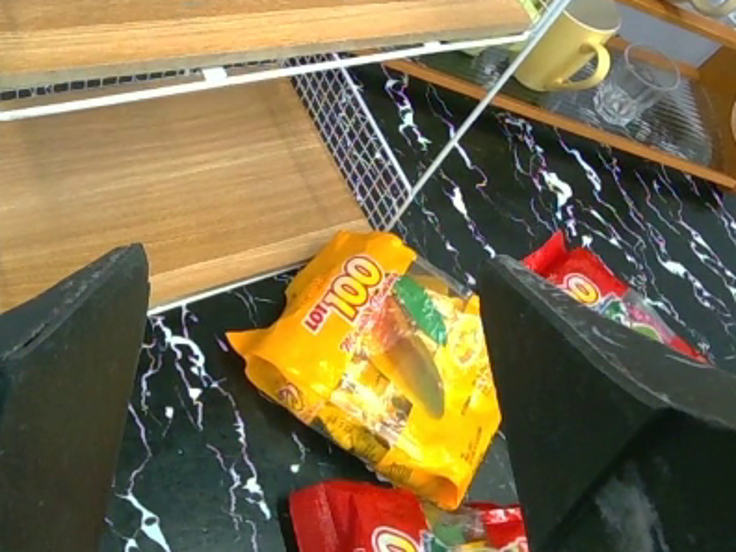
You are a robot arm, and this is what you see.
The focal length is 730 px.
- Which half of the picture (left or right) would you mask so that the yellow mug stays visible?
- left
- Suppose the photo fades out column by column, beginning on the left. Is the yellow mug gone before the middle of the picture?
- no
